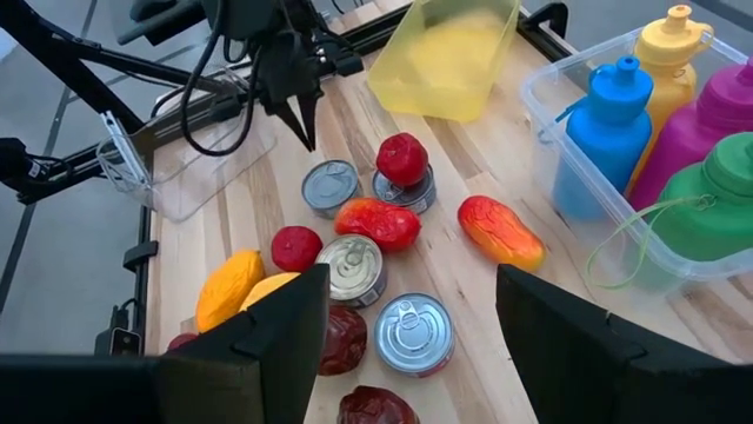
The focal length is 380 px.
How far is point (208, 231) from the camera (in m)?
0.609
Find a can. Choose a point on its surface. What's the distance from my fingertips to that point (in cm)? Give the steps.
Where the fingertips would meet: at (415, 280), depth ≈ 10.9 cm
Can: at (332, 186), depth ≈ 55.5 cm
Ahead = object depth − fingertip depth = 55.5 − 10.9 = 44.6 cm
Right of the fingertips ≈ -7.7 cm
Down from the fingertips ≈ -6.0 cm
Distance = √(ahead² + right² + down²) = √(44.6² + (-7.7)² + (-6.0)²) = 45.7 cm
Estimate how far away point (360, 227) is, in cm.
48.5
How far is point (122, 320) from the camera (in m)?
0.520
